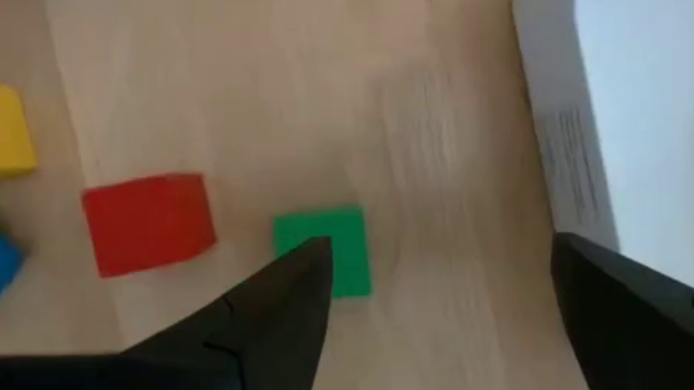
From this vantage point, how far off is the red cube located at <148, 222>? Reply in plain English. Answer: Relative to the camera, the red cube located at <148, 222> sits at a depth of 157 mm.
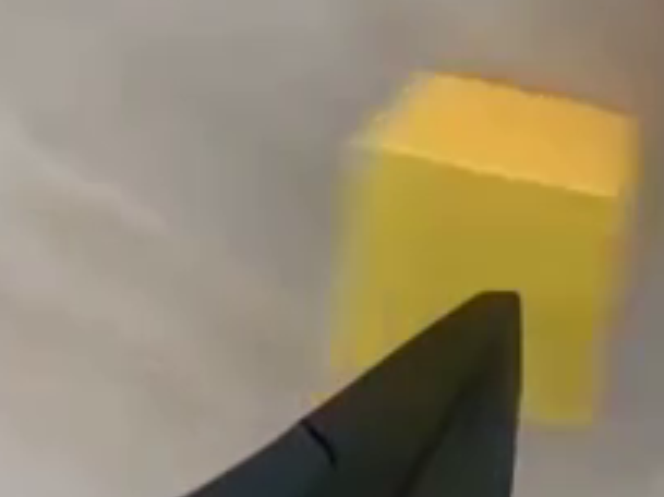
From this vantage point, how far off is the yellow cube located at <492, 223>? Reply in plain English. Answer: Relative to the camera, the yellow cube located at <492, 223> sits at a depth of 114 mm.
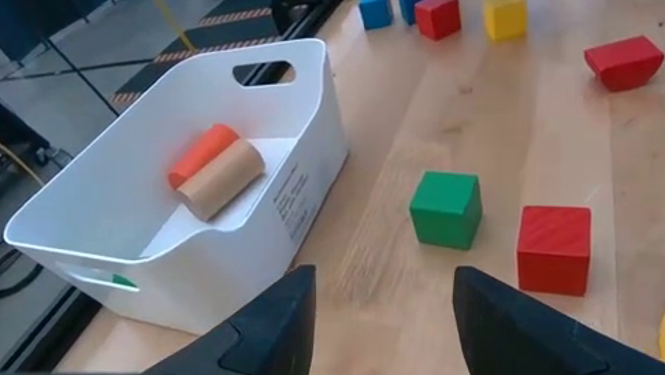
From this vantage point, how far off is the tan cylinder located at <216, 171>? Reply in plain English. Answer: Relative to the camera, the tan cylinder located at <216, 171> sits at a depth of 319 mm.
